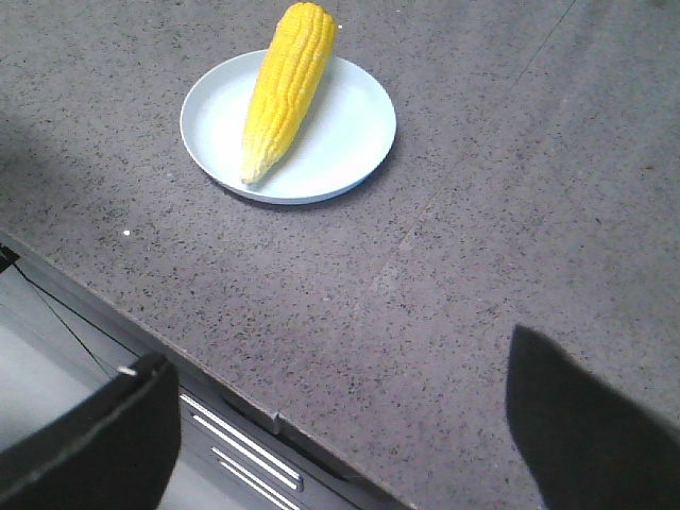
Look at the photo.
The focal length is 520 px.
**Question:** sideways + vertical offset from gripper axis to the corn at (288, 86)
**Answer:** 45 mm left, then 40 mm up

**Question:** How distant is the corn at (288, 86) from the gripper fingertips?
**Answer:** 352 mm

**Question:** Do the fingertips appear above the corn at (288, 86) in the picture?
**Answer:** no

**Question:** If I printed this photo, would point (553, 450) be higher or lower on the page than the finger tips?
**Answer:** lower

